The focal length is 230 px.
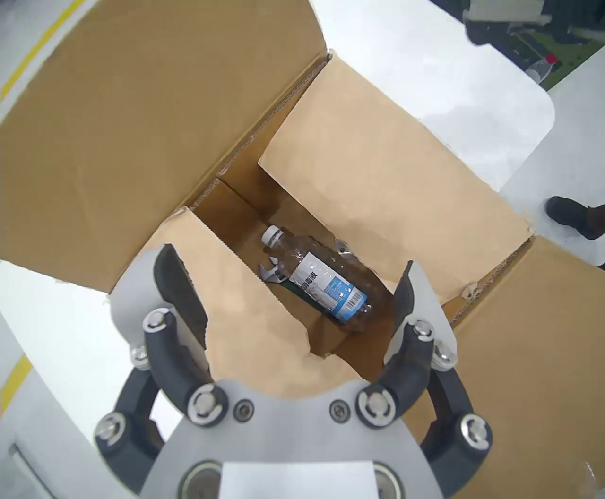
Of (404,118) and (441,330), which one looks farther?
(404,118)

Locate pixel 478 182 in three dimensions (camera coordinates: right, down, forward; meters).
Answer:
(0.157, -0.060, 0.185)

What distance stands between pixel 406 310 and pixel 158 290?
10.3 centimetres

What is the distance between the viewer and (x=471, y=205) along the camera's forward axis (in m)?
0.187

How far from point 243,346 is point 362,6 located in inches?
22.12

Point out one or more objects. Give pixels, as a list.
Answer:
- water bottle (322, 283)

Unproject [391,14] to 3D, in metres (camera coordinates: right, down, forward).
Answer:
(0.166, -0.406, 0.354)

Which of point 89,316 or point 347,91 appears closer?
point 347,91

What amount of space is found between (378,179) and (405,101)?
8.83 inches

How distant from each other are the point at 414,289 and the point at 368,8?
1.698 ft

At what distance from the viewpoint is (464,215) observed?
189 mm

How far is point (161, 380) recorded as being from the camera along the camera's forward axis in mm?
66

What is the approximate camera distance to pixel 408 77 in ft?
1.108

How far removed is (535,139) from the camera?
0.299 meters

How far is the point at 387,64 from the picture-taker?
34.6 centimetres

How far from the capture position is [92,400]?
15.62 inches

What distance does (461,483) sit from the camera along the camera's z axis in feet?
0.169

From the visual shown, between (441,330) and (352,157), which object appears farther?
(352,157)
